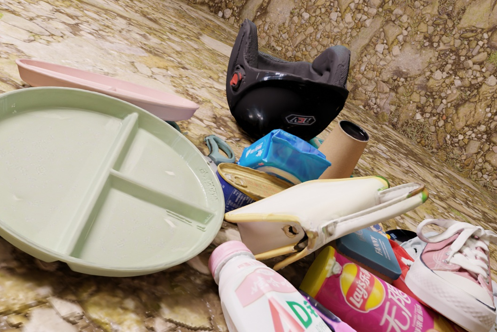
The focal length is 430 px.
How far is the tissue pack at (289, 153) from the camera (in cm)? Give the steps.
Edge pixels: (246, 147), (322, 173)
Physical span ≈ 11.7 cm
Span in pixels = √((322 - 246)² + (173 - 147)²) = 80 px
Distance = focal length · physical span / span in pixels = 430 · 11.7 / 80 = 62.9 cm
